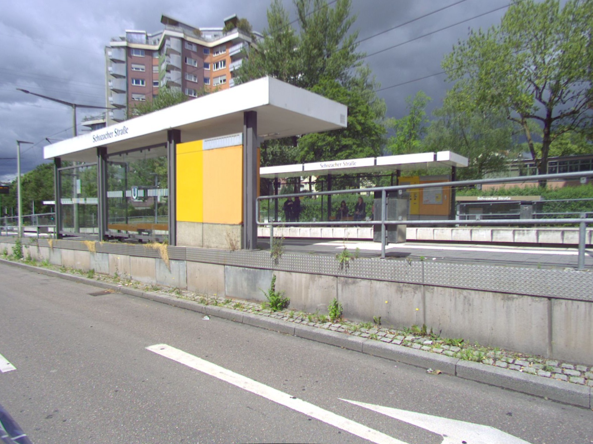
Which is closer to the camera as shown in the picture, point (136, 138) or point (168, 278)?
point (168, 278)

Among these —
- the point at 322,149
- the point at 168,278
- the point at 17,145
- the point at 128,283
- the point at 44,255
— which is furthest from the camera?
the point at 322,149

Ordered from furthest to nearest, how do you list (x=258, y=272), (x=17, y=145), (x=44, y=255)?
(x=17, y=145) > (x=44, y=255) > (x=258, y=272)

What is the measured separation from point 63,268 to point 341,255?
10.3m

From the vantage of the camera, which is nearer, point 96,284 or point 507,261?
point 507,261

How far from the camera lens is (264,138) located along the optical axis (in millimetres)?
6648

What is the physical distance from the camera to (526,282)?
3660mm

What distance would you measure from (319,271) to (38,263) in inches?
496

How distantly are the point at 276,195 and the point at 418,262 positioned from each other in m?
2.45

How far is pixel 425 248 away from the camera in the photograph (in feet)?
19.0

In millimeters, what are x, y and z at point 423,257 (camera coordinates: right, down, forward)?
(1573, 425, 4655)

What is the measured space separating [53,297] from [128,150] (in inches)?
180

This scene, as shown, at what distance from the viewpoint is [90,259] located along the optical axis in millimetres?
10302

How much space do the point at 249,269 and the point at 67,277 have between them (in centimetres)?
667

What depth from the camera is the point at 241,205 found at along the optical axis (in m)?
6.33

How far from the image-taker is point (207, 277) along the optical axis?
685 cm

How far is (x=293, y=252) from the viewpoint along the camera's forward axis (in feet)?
19.2

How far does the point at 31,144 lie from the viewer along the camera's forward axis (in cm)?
1554

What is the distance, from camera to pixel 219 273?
6.65 metres

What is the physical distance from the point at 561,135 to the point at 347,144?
16157 millimetres

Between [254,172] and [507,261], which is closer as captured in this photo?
[507,261]

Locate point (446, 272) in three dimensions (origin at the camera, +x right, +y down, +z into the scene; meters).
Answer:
(1.67, 0.55, 4.18)

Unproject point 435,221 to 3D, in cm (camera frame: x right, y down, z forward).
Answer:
(160, -1, 434)
